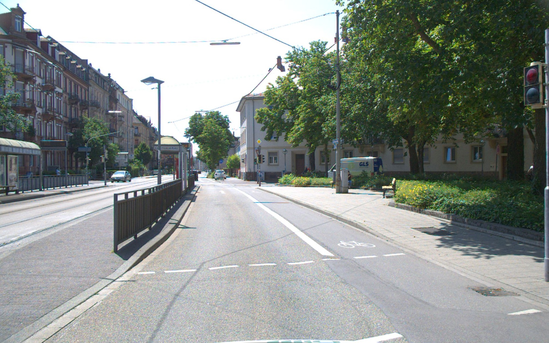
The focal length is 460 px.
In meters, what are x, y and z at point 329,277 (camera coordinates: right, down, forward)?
(0.76, 1.56, 6.92)

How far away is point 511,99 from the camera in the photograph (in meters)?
11.7

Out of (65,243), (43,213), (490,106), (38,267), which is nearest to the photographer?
(38,267)

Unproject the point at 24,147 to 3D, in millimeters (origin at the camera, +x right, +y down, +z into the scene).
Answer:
(-13533, -1054, 24525)

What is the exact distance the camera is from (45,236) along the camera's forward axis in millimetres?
9434

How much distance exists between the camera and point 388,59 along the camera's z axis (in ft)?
41.6

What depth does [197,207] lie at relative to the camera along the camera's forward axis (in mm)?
18541

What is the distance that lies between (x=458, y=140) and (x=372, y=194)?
2716 centimetres

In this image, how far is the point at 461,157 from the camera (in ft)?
153

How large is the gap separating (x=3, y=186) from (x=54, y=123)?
43.8m

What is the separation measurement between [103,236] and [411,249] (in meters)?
6.46

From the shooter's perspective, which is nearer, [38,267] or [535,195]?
[38,267]

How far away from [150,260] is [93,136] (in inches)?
2566

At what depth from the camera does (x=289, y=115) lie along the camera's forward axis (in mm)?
55065

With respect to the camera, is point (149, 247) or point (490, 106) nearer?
point (149, 247)

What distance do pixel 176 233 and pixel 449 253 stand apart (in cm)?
621

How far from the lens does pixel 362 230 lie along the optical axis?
12.4 meters

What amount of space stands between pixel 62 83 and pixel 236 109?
2553cm

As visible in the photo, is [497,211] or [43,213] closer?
[497,211]

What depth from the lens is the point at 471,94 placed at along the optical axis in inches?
616

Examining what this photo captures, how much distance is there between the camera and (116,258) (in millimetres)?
7671

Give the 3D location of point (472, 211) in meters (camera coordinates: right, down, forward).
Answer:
(5.18, 1.08, 12.34)

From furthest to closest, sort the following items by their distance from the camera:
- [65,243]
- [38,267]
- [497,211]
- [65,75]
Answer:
1. [65,75]
2. [497,211]
3. [65,243]
4. [38,267]
